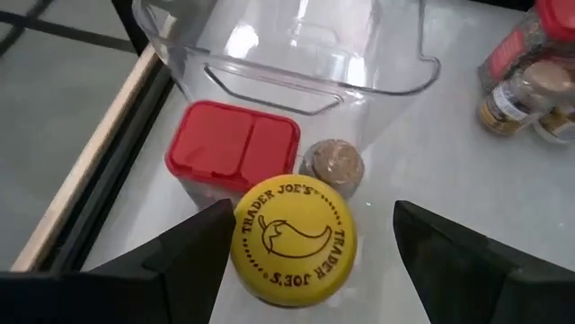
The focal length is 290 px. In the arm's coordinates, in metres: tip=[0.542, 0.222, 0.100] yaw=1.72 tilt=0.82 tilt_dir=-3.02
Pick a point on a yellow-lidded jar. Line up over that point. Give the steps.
Yellow-lidded jar: pixel (294, 241)
Where the gripper would land: (316, 216)
Error right in the picture ≈ -0.009 m
Error up in the picture ≈ -0.010 m
Picture right, in the arm's axes = (cos(yaw), sin(yaw)) = (cos(1.72), sin(1.72)) = (-0.149, 0.989)
Picture up, in the arm's axes = (-sin(yaw), cos(yaw)) = (-0.989, -0.149)
Move = error right × picture right + error up × picture up = -0.009 × (-0.149, 0.989) + (-0.010) × (-0.989, -0.149) = (0.011, -0.007) m
Target = tip + move = (0.542, 0.222) + (0.011, -0.007) = (0.553, 0.215) m
Distance to move = √(0.011² + (-0.007)²) = 0.013 m
Lined up before moving (within 0.02 m)? 0.013 < 0.02, so yes
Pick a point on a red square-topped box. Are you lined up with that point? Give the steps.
Red square-topped box: pixel (232, 148)
Where the gripper would land: (316, 216)
Error right in the picture ≈ -0.038 m
Error up in the picture ≈ 0.041 m
Picture right, in the arm's axes = (cos(yaw), sin(yaw)) = (cos(1.72), sin(1.72)) = (-0.149, 0.989)
Picture up, in the arm's axes = (-sin(yaw), cos(yaw)) = (-0.989, -0.149)
Move = error right × picture right + error up × picture up = -0.038 × (-0.149, 0.989) + 0.041 × (-0.989, -0.149) = (-0.035, -0.044) m
Target = tip + move = (0.542, 0.222) + (-0.035, -0.044) = (0.507, 0.178) m
Distance to move = √((-0.035)² + (-0.044)²) = 0.056 m
Lined up (within 0.02 m)? 0.056 ≥ 0.02, so no
